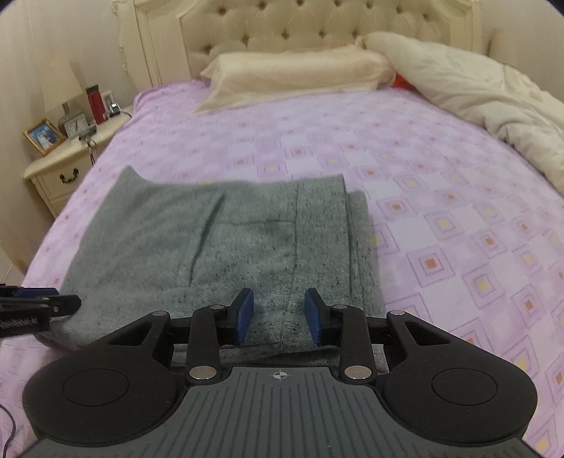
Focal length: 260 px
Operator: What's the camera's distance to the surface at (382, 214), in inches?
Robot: 10.6 inches
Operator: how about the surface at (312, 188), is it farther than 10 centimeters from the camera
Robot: yep
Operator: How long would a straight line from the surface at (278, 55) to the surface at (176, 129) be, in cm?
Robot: 49.3 centimeters
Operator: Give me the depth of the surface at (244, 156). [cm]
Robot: 39.7 centimeters
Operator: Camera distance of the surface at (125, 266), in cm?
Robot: 20.1 centimeters
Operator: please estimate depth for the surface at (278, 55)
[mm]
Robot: 763 millimeters
